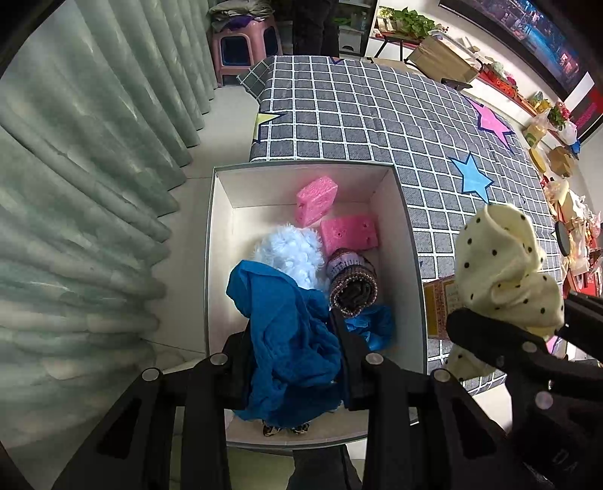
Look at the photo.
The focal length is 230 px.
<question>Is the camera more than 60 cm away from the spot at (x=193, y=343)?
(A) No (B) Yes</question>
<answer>B</answer>
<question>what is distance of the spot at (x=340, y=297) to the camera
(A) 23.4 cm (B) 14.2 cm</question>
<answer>A</answer>
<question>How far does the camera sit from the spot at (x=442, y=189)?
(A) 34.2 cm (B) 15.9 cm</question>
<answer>A</answer>
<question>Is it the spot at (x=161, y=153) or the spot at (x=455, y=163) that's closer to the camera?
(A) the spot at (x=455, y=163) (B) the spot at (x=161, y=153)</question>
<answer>A</answer>
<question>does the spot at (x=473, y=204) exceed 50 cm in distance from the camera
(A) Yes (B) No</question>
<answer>B</answer>
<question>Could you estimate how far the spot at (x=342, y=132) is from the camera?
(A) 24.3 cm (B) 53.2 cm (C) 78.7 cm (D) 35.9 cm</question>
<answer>D</answer>
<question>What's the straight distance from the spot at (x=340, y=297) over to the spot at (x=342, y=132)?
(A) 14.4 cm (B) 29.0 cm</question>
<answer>B</answer>
